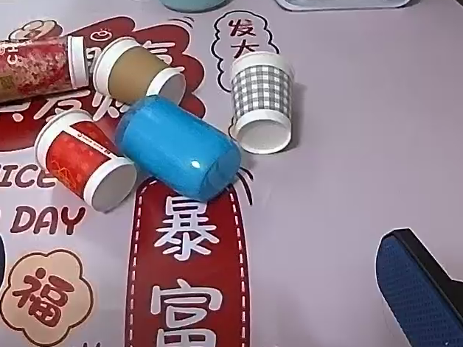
Estimate the distance from the camera to the red paper cup near x=73, y=146.
a. 20.6cm
b. 72.5cm
c. 38.7cm
d. 136.0cm
Answer:
c.
Tell me the width of the red paper cup near x=73, y=146 in the real world.
a. 23.7cm
b. 11.6cm
c. 5.6cm
d. 48.6cm
Answer:
c.
What is the longest dimension of the red paper cup near x=73, y=146?
a. 9.8cm
b. 15.3cm
Answer:
a.
